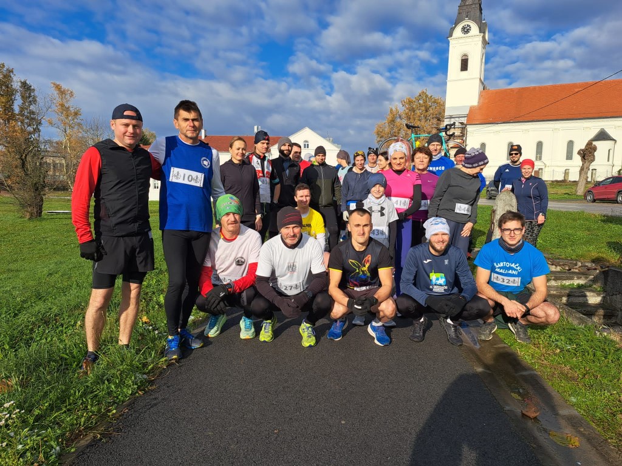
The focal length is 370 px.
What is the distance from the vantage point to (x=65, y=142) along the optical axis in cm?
4597

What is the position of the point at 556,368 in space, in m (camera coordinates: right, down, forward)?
(2.25, 1.24, 3.42)

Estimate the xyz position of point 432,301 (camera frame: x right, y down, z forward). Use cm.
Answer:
(127, 71, 390)

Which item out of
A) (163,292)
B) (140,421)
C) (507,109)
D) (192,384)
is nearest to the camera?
(140,421)

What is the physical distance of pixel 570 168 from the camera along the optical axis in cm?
4950

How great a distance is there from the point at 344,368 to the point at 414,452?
1.19m

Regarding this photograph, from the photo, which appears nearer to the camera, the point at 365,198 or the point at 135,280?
the point at 135,280

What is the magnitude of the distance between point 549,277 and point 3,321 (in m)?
8.53

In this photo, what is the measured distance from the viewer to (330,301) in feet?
13.2

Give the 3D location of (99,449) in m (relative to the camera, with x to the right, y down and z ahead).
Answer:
(-1.35, 1.39, 2.39)

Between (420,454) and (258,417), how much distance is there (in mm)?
1125

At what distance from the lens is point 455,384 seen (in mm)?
3176

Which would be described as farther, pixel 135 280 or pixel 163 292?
pixel 163 292

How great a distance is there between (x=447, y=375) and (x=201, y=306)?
2.51 m

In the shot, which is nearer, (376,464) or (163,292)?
(376,464)

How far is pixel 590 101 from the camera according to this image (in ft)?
164

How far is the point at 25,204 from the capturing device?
17.5 metres

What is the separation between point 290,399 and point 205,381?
2.61 ft

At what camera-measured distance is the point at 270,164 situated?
6250mm

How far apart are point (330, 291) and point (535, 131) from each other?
58.4 meters

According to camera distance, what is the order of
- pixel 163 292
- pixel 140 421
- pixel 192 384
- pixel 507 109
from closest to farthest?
pixel 140 421 < pixel 192 384 < pixel 163 292 < pixel 507 109

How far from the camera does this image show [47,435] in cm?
241

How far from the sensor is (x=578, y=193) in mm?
28938
